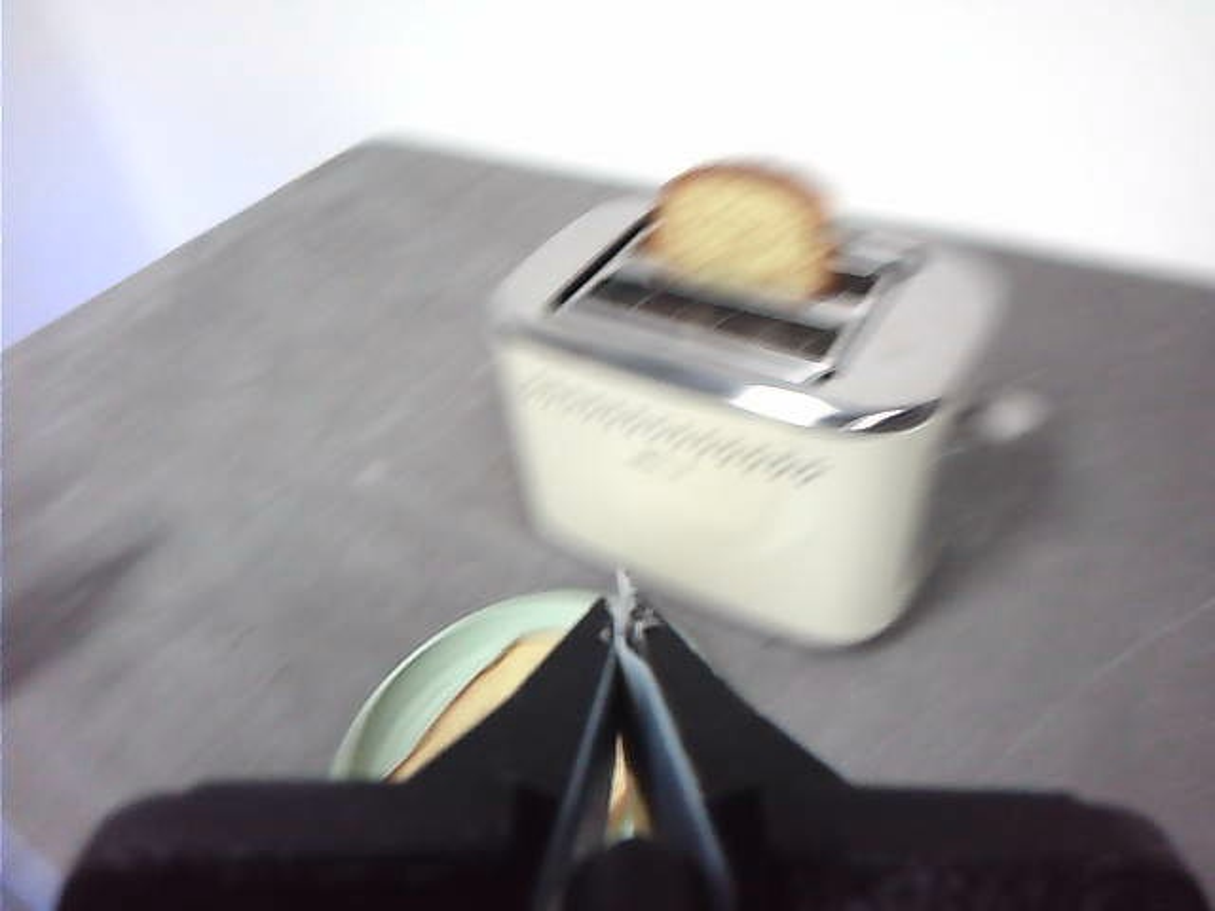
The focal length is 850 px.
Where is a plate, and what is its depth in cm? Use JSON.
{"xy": [407, 691], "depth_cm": 47.7}
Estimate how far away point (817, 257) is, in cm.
43.9
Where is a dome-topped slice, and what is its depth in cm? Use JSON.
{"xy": [741, 226], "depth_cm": 45.2}
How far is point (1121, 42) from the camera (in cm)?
64.7
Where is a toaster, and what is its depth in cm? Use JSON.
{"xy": [741, 446], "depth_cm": 40.3}
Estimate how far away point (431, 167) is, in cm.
102.6
